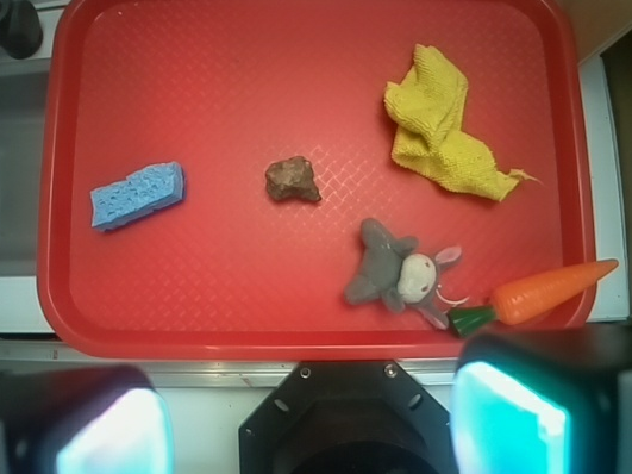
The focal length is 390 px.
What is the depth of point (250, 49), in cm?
30.3
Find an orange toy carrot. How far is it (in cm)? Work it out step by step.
Location: (543, 292)
Edges: (528, 278), (540, 314)
Apparent span = √((540 - 528)² + (314 - 278)²) = 38 px
Actual span ≈ 2.7 cm
Depth = focal length × actual span / apparent span = 390 × 2.7 / 38 = 27.7 cm
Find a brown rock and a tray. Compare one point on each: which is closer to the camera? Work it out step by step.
Brown rock: pixel (293, 179), depth ≈ 26.6 cm
Tray: pixel (312, 33), depth ≈ 30.5 cm
Comparison: 26.6 < 30.5
Answer: brown rock
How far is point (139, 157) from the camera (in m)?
0.295
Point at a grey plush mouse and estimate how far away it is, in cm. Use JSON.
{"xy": [396, 267], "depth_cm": 26.3}
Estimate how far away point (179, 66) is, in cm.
30.1
